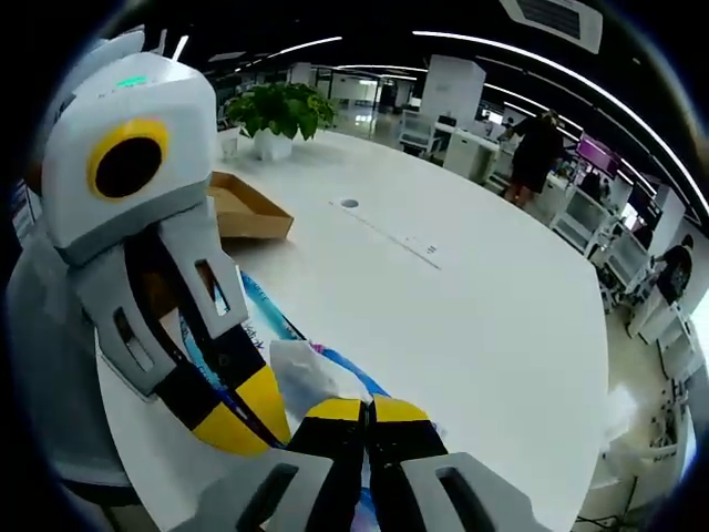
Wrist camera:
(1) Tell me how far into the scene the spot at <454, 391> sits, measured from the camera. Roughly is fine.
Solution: The spot at <454, 391> sits about 0.24 m away.
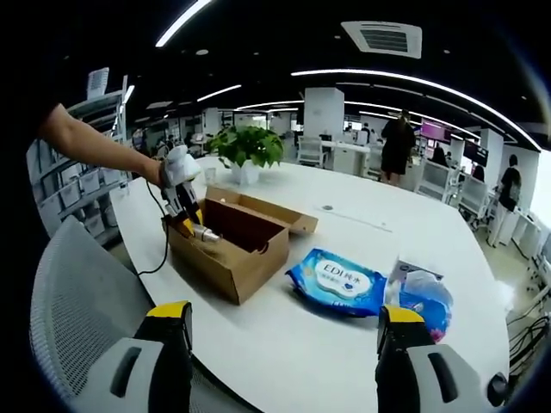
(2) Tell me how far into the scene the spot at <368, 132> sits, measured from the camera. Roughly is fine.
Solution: The spot at <368, 132> sits about 4.93 m away.
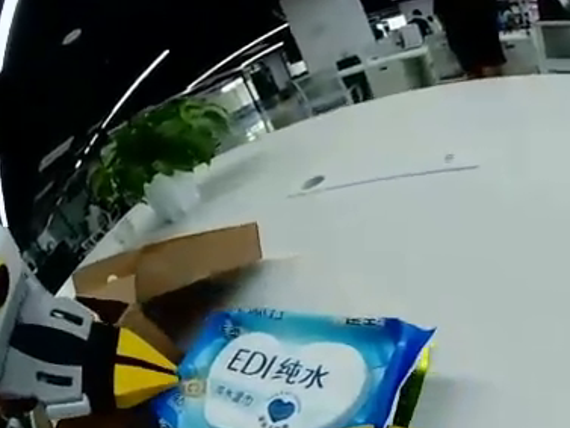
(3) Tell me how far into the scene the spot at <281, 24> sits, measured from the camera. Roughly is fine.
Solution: The spot at <281, 24> sits about 5.27 m away.
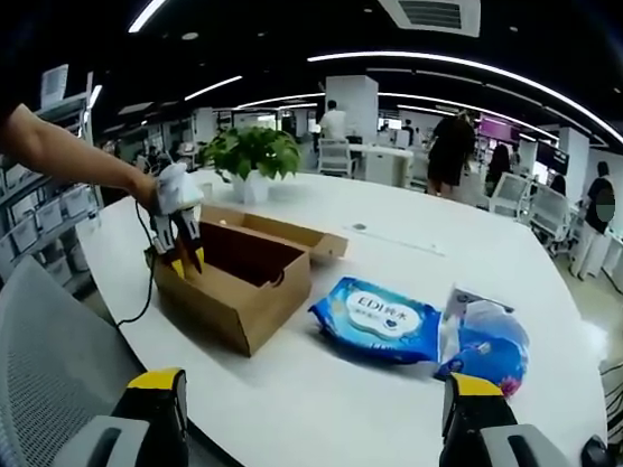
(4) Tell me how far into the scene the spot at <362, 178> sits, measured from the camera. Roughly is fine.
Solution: The spot at <362, 178> sits about 3.58 m away.
